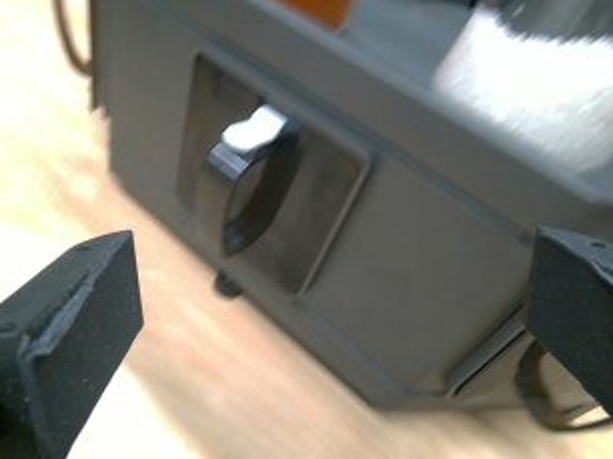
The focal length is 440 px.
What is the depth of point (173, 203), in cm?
23.1
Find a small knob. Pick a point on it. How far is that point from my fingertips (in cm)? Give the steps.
Where the fingertips would meet: pixel (326, 243), depth: about 11.2 cm
Small knob: pixel (255, 131), depth: about 15.5 cm
Ahead = object depth - fingertip depth = 15.5 - 11.2 = 4.3 cm
Right of the fingertips: about -2.2 cm
Down from the fingertips: about -3.7 cm
Straight-line distance = sqrt(ahead^2 + right^2 + down^2) = sqrt(4.3^2 + (-2.2)^2 + (-3.7)^2) = 6.1 cm
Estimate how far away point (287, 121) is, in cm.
15.7
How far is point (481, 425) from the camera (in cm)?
20.5
